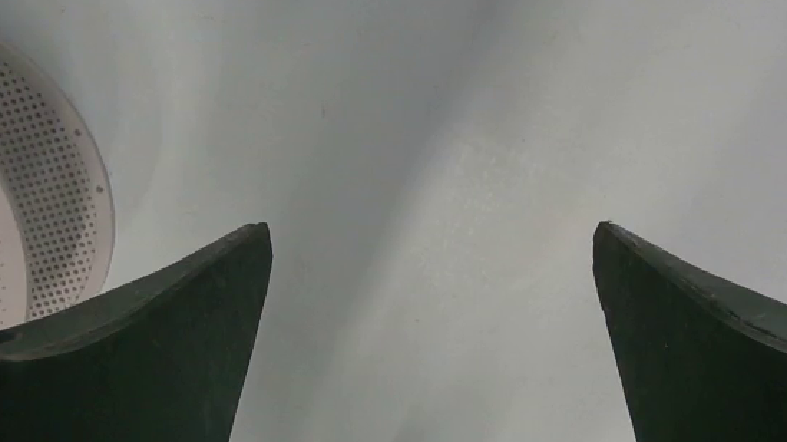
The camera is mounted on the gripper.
Input: Along the gripper's axis, how far is the pale perforated spool near x=72, y=217 ahead of the jaws, in centimeters? Number only.
Output: 6.7
Input: is the pale perforated spool near x=72, y=217 more right than the gripper fingers
(yes/no)
Output: No
